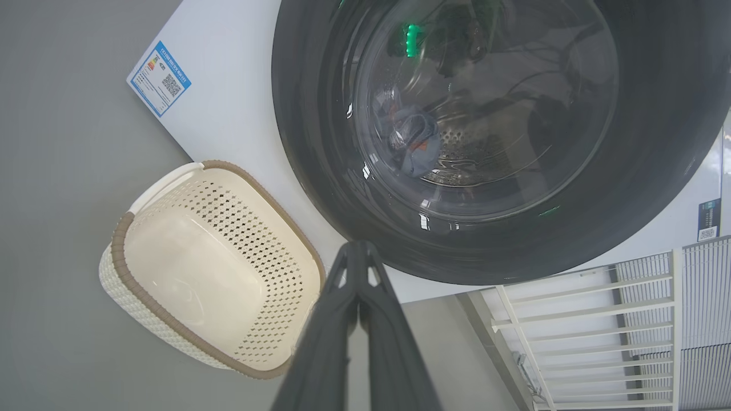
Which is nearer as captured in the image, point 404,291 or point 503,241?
point 503,241

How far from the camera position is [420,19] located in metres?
0.319

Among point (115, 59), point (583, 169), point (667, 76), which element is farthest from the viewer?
point (115, 59)

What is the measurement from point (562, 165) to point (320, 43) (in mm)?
319

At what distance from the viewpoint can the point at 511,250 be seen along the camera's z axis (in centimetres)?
37.1

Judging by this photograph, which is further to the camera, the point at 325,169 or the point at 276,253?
the point at 276,253

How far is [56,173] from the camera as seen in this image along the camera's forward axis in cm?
33.0

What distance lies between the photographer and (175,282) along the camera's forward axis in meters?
0.414

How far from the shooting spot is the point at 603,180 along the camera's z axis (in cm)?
31.1

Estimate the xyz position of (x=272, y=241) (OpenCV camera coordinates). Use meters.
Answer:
(-0.164, 0.076, 0.489)

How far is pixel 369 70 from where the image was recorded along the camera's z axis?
1.158ft

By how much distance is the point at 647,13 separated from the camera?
0.225 meters

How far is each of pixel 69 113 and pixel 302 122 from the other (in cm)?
32.7

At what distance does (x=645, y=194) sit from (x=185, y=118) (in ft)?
2.013

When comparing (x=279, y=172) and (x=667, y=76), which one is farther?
(x=279, y=172)

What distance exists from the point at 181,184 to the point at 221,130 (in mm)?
113

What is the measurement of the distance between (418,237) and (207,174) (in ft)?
1.031

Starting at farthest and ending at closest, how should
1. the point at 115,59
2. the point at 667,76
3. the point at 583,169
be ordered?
the point at 115,59 > the point at 583,169 > the point at 667,76

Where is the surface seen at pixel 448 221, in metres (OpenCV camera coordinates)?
(0.119, 0.033, 0.405)

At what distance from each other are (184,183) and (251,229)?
145 millimetres

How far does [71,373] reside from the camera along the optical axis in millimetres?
281

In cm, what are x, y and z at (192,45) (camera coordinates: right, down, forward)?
(-23.1, -20.4, 36.4)

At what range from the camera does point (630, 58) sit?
0.827ft
